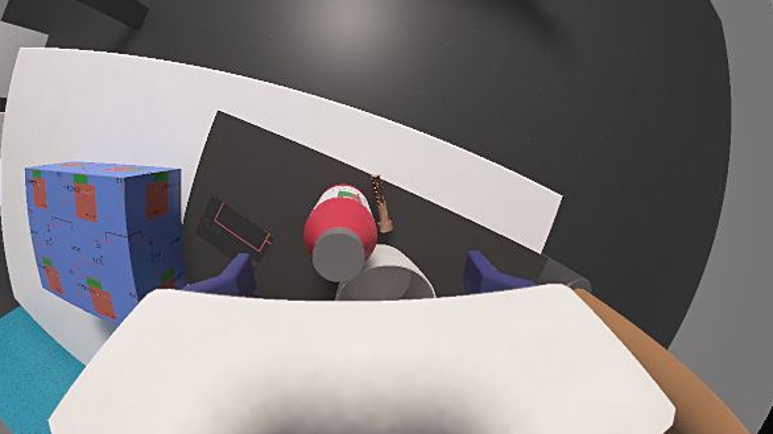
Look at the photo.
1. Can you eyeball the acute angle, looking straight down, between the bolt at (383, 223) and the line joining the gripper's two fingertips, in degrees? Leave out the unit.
79
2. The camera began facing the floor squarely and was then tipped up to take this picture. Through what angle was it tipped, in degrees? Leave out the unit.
15
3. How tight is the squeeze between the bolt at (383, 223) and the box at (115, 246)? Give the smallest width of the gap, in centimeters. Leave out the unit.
21.6
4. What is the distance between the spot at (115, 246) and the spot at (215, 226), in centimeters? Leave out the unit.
12.0
